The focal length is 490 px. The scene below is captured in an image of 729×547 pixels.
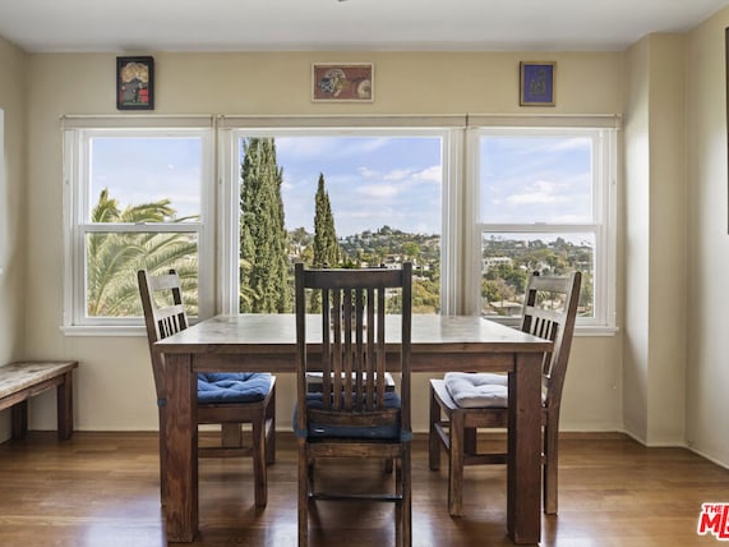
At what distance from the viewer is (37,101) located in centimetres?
306

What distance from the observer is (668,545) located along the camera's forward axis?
1.88 metres

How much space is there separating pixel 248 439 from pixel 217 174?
65.6 inches

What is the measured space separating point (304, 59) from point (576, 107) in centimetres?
176

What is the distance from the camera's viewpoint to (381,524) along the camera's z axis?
6.56 feet

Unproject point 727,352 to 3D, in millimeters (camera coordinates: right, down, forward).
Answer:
(1921, 417, 2647)

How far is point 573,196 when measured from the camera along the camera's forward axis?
326cm

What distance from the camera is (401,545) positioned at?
1.74 m

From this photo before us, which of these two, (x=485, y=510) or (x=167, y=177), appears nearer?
(x=485, y=510)

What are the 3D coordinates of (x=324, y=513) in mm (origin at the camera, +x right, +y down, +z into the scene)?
(-171, 1024, 2086)

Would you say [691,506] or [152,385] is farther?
[152,385]

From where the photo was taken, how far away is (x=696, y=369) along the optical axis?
2863 mm

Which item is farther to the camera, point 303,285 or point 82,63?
point 82,63

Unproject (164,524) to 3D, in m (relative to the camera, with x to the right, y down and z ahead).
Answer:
(-0.82, 1.03, 1.98)

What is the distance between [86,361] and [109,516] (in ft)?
4.43

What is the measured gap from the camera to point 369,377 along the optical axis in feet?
5.57

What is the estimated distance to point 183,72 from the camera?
308 centimetres

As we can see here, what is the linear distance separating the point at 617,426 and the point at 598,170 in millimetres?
1654

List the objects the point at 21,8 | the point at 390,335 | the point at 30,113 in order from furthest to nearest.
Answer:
the point at 30,113
the point at 21,8
the point at 390,335

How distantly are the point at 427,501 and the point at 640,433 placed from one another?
1.59m

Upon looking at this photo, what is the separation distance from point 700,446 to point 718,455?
0.42 feet

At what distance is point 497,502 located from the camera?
2.22 metres

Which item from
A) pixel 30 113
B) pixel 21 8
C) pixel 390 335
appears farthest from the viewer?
pixel 30 113
